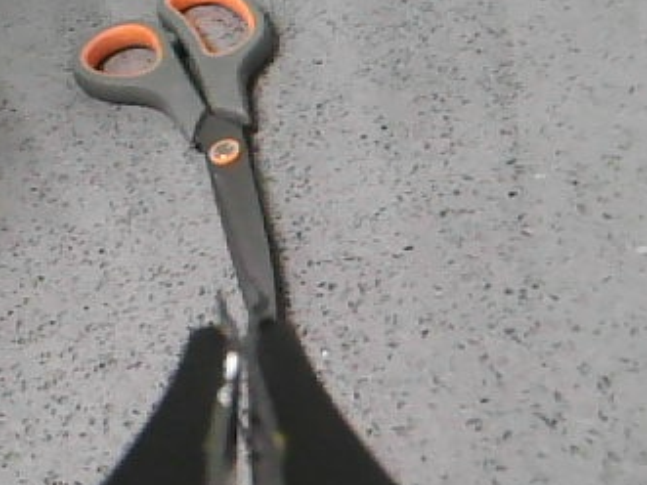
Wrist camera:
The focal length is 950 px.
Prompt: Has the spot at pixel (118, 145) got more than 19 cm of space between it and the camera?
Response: yes

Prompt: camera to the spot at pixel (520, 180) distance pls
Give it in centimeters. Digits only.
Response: 29.0

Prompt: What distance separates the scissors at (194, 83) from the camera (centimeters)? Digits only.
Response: 34.9

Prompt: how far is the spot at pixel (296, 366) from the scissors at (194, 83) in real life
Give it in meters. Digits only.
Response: 0.262

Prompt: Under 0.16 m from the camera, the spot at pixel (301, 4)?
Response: no

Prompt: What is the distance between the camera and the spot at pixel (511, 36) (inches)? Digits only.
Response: 13.4

